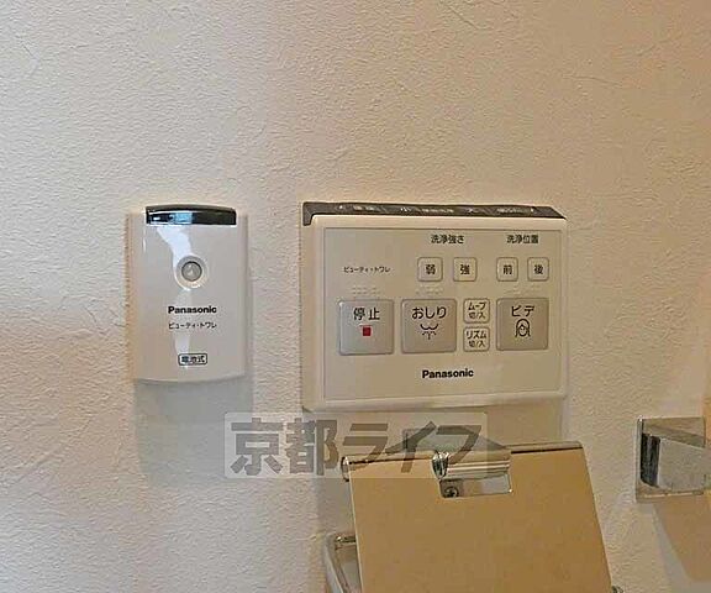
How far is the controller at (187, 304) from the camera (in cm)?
42.8
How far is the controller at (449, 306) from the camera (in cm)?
45.3
